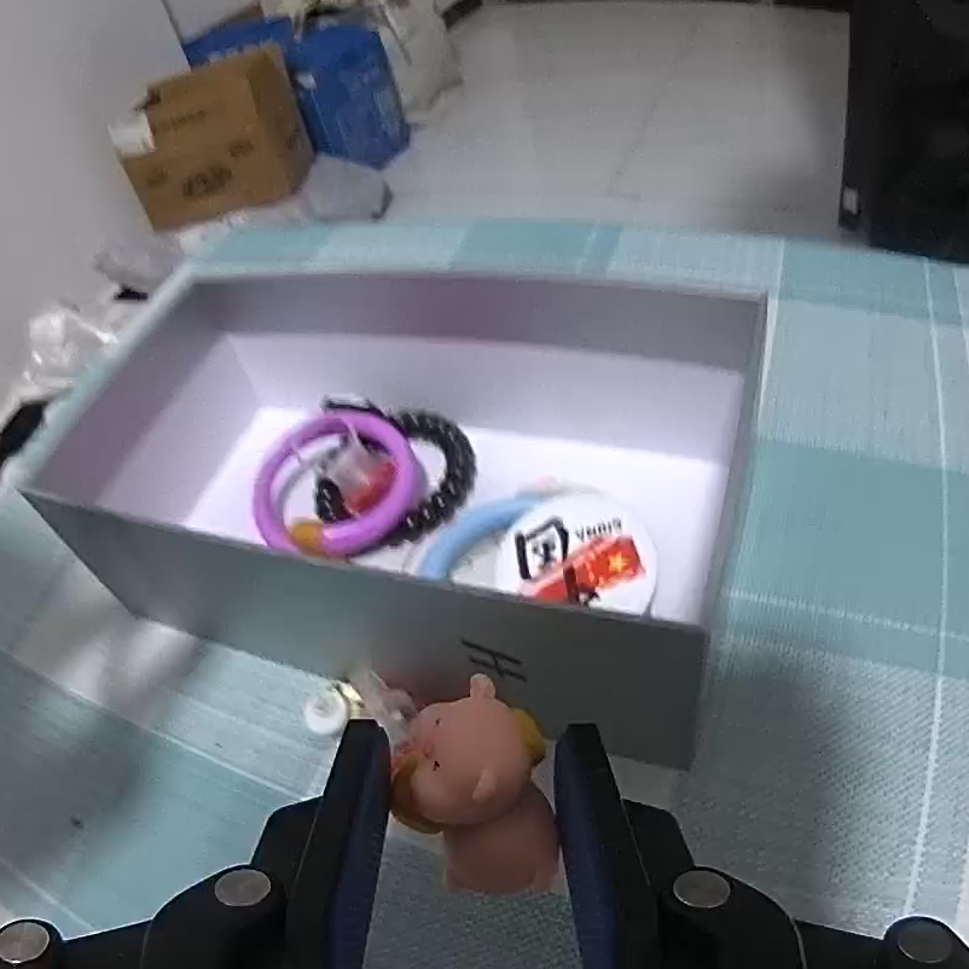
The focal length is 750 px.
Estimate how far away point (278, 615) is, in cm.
17.0
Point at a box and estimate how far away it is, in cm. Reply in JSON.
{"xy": [627, 390], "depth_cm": 20.3}
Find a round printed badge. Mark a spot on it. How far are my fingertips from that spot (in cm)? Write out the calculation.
Where the fingertips would meet: pixel (480, 756), depth: about 12.9 cm
Round printed badge: pixel (580, 549), depth: about 18.6 cm
Ahead = object depth - fingertip depth = 18.6 - 12.9 = 5.7 cm
Right of the fingertips: about 2.6 cm
Down from the fingertips: about -3.7 cm
Total distance = sqrt(ahead^2 + right^2 + down^2) = sqrt(5.7^2 + 2.6^2 + (-3.7)^2) = 7.3 cm
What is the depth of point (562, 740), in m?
0.112
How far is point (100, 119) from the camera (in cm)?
96.4
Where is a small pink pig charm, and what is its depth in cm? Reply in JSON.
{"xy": [459, 772], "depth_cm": 10.8}
